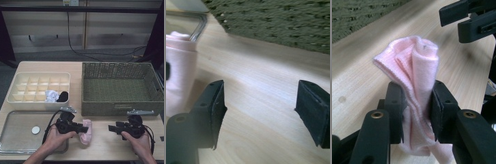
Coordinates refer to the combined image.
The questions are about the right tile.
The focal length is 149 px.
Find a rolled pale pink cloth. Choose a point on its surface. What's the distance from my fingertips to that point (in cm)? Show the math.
Where the fingertips would meet: at (413, 92), depth ≈ 11.4 cm
Rolled pale pink cloth: at (417, 64), depth ≈ 8.2 cm
Ahead = object depth - fingertip depth = 8.2 - 11.4 = -3.2 cm
Right of the fingertips ≈ -0.1 cm
Down from the fingertips ≈ -1.7 cm
Straight-line distance = √(ahead² + right² + down²) = √((-3.2)² + (-0.1)² + (-1.7)²) = 3.6 cm
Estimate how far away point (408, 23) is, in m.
0.224
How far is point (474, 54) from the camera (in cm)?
28.9
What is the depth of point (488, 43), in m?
0.348
